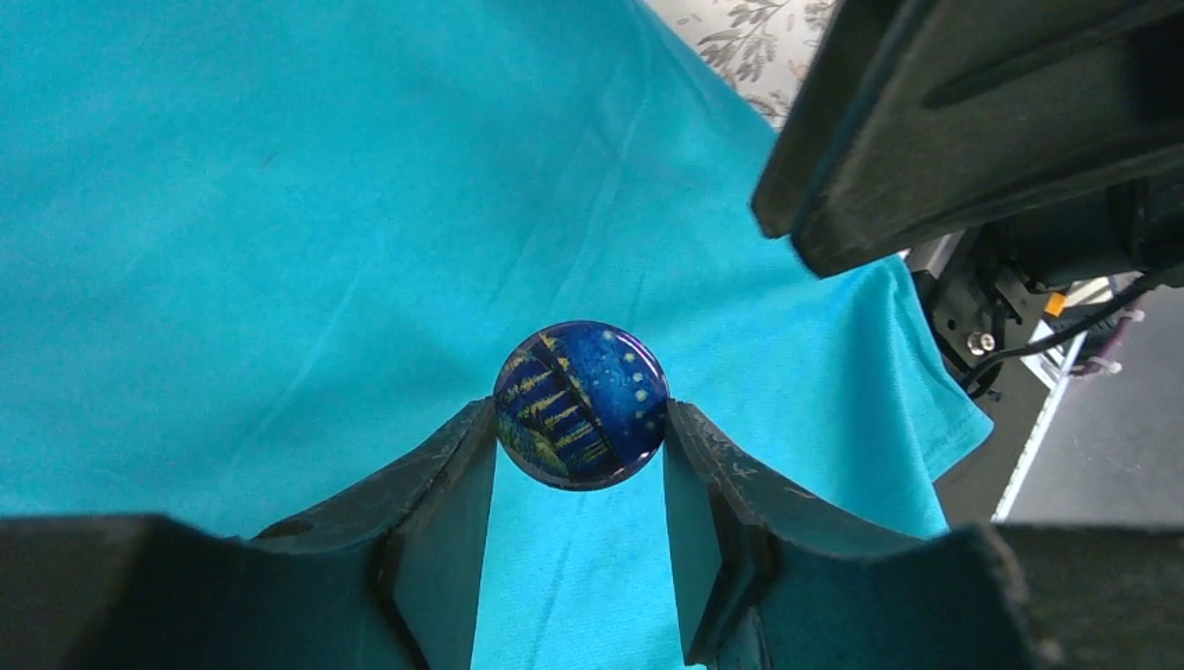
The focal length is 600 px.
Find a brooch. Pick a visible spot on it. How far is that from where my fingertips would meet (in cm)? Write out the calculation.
Where the fingertips would meet: at (586, 417), depth ≈ 14.9 cm
Brooch: at (580, 405), depth ≈ 14.2 cm
Forward = object depth − fingertip depth = 14.2 − 14.9 = -0.7 cm
Right of the fingertips ≈ -0.1 cm
Down from the fingertips ≈ -0.4 cm
Total distance = √(forward² + right² + down²) = √((-0.7)² + (-0.1)² + (-0.4)²) = 0.8 cm
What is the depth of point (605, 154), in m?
0.28
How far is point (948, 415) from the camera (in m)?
0.33
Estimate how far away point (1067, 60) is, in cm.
9.9
